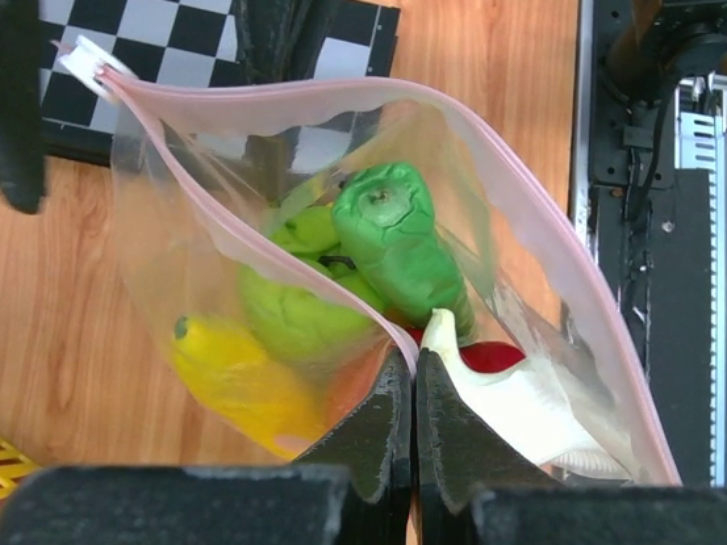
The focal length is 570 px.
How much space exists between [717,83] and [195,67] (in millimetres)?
429

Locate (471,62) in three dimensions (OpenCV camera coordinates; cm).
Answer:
(9.0, -17.4, 46.9)

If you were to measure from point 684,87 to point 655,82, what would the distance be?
0.079 meters

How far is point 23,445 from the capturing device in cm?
41.4

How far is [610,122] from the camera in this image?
45.1 centimetres

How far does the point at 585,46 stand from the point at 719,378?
296 mm

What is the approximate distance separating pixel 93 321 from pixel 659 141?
1.505ft

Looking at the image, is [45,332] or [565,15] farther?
[565,15]

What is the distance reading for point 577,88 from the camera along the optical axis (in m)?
0.466

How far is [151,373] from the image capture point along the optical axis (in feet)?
1.389

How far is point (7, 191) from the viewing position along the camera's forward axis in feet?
0.544

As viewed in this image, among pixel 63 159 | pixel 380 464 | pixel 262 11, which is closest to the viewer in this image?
pixel 380 464

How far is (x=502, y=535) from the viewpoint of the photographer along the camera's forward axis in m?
0.033

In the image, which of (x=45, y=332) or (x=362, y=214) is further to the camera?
(x=45, y=332)

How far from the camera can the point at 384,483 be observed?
0.223 feet

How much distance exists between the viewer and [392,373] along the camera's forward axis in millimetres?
120

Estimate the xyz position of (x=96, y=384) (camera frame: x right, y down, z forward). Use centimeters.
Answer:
(-18.9, 8.0, 42.2)

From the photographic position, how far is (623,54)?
1.391ft

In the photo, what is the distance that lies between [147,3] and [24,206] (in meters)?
0.322

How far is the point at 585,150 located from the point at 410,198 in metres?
0.352

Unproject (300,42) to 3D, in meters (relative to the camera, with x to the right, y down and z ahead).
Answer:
(-0.019, -0.072, 0.183)

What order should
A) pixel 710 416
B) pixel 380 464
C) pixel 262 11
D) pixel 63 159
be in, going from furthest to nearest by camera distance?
pixel 63 159 → pixel 710 416 → pixel 262 11 → pixel 380 464
